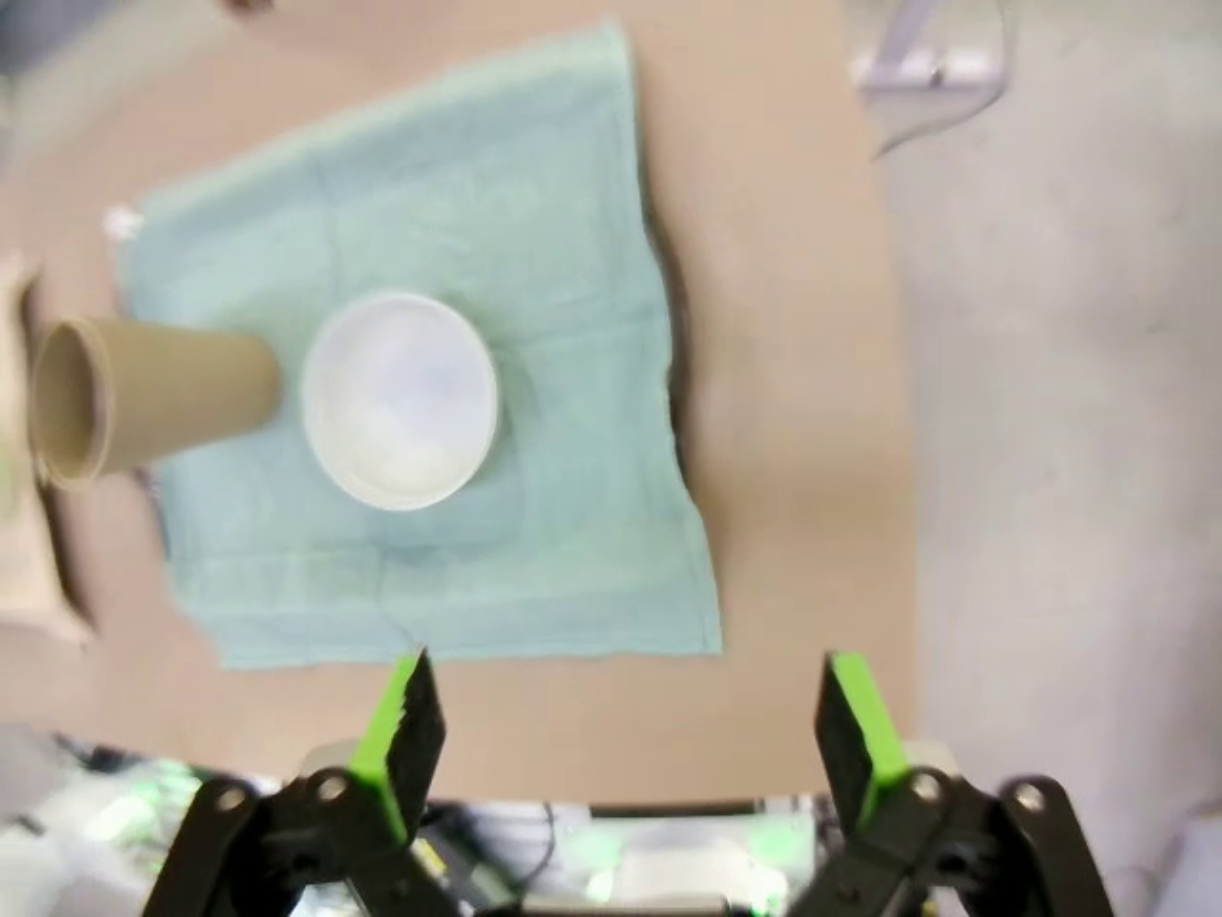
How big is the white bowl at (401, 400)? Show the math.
Real size ≈ 12.0 cm
Edges: (400, 293), (400, 509)
Size in pixels = 509 - 293 = 216 px
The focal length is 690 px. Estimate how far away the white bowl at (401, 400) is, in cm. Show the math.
Distance = focal length * real size / size in pixels = 690 * 12.0 / 216 = 38.3 cm
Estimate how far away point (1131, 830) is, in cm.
121.5
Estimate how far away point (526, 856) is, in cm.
62.4
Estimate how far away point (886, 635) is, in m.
0.379
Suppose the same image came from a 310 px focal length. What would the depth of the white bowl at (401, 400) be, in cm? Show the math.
Distance = focal length * real size / size in pixels = 310 * 12.0 / 216 = 17.2 cm
